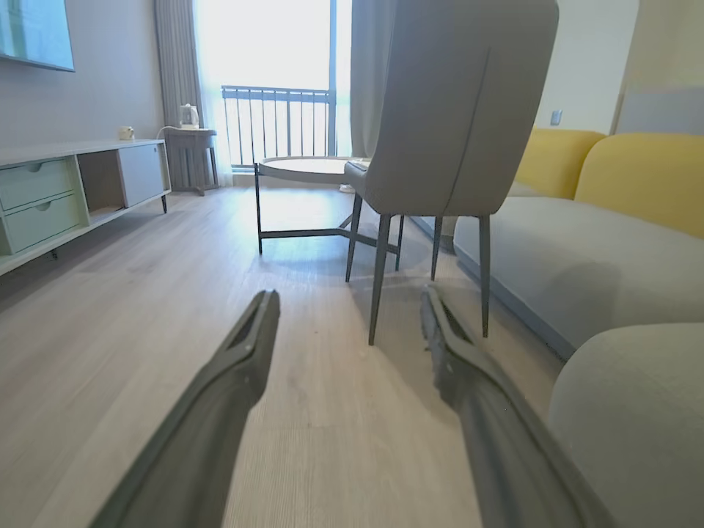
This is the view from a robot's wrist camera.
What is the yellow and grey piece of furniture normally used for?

Sitting or lounging

Distance of the low TV cabinet located at [1, 213] from the lens? Answer in meters.

about 1.19m

Please tell me whether the surface at [182, 138] or the surface at [411, 257] is farther from the camera.

the surface at [182, 138]

I need to know which of the small round table located at [303, 169] and the grey chair located at [449, 109] is farther from the camera.

the small round table

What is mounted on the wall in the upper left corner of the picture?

A flat screen, apparently a television

For this image, determine the depth of the surface at [666, 191]. Answer in meters.

about 1.34m

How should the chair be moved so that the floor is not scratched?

Lift it clear of the floor rather than dragging its legs.

